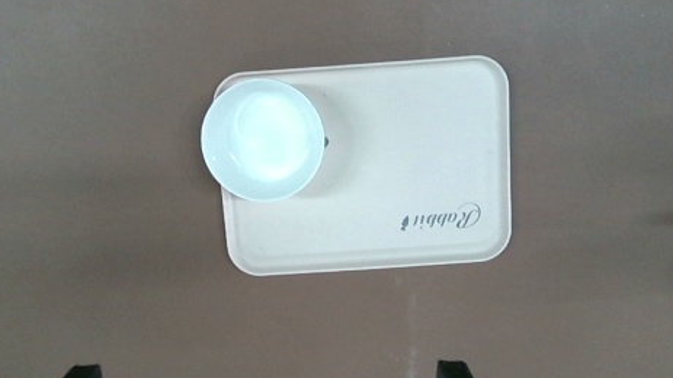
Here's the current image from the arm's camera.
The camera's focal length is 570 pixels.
the white bowl @ column 263, row 128, width
Round it.
about 12 centimeters
How far away does the white bowl @ column 263, row 128 sit from the point where this was shot? Round it.
about 58 centimeters
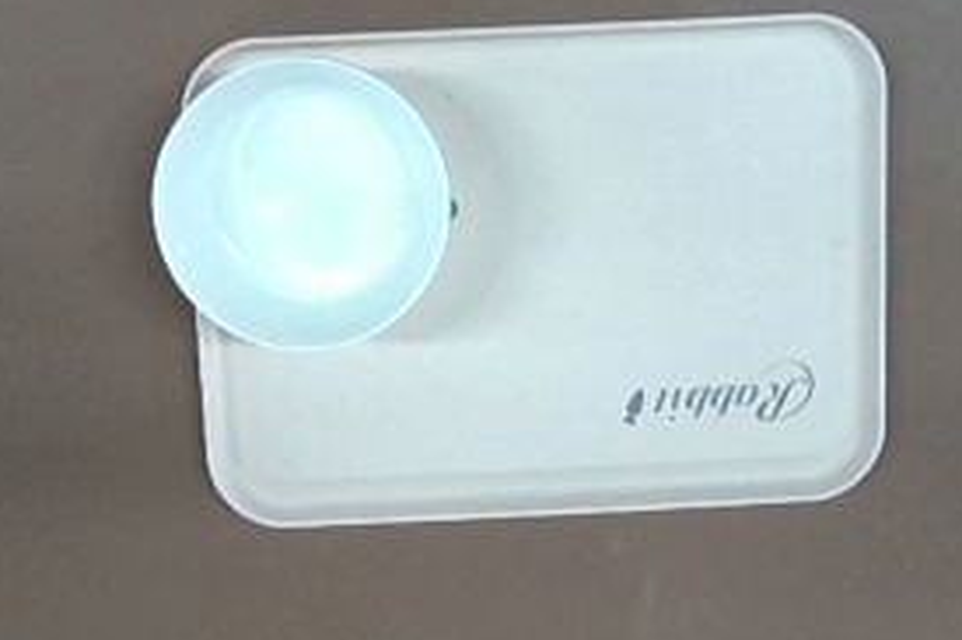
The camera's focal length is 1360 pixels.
How far away does the white bowl @ column 302, row 204 sit from the point where this was shot? Round it.
about 58 centimeters
